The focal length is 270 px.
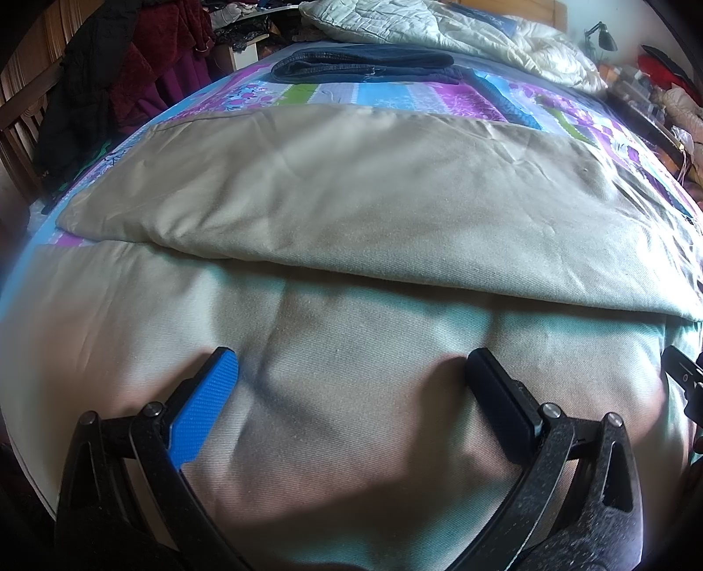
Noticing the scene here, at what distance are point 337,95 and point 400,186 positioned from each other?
9.28 inches

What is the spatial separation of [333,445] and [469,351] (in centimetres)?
6.7

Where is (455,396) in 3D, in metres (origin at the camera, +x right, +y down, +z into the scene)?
(0.042, 0.046, 0.094)

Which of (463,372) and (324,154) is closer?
(463,372)

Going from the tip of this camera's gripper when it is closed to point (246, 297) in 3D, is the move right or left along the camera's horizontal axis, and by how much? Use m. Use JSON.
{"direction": "left", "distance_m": 0.049}

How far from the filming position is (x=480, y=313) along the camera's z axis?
4.42 inches

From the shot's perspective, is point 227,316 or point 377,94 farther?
point 377,94

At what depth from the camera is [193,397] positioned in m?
0.071

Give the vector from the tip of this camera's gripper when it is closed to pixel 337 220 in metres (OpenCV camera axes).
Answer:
(-0.006, -0.066, 0.007)

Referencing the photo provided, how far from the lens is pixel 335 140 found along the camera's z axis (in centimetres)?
19.5

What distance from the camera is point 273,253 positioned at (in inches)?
4.88

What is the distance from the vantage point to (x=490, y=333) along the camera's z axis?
10.7 centimetres

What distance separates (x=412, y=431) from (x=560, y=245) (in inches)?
5.00

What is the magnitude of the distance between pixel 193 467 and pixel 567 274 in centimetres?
19.6

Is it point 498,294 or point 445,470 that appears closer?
point 445,470

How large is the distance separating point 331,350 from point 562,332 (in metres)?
0.113

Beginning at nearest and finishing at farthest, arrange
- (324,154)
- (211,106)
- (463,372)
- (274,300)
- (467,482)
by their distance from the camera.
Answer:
(467,482) < (463,372) < (274,300) < (324,154) < (211,106)

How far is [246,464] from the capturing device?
0.261ft

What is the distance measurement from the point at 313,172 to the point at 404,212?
72 millimetres

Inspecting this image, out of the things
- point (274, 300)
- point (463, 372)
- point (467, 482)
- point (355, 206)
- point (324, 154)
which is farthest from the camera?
point (324, 154)

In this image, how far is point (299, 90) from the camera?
30.7 cm

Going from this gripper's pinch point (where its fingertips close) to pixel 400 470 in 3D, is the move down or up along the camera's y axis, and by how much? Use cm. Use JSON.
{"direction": "down", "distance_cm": 3.4}

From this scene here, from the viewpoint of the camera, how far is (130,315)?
0.115m

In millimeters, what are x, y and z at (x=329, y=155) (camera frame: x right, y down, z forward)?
(-14, -91, 183)

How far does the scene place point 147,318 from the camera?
0.113 m

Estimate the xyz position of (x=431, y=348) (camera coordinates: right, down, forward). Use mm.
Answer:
(34, 28, 105)

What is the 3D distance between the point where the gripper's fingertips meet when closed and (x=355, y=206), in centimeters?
7.7
